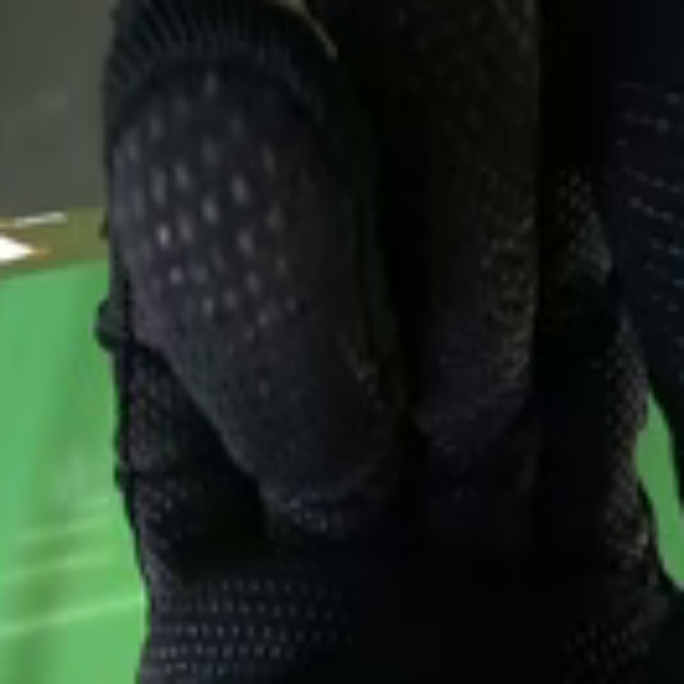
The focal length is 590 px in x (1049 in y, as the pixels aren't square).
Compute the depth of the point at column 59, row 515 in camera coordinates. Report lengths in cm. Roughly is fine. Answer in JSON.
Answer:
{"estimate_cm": 112}
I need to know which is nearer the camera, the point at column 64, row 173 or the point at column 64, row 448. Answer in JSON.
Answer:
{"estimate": "point at column 64, row 173"}
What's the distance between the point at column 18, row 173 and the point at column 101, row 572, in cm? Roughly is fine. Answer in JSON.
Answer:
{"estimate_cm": 96}
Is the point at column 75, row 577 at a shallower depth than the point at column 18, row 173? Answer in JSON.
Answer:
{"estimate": false}
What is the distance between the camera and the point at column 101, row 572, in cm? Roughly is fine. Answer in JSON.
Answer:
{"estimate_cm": 112}
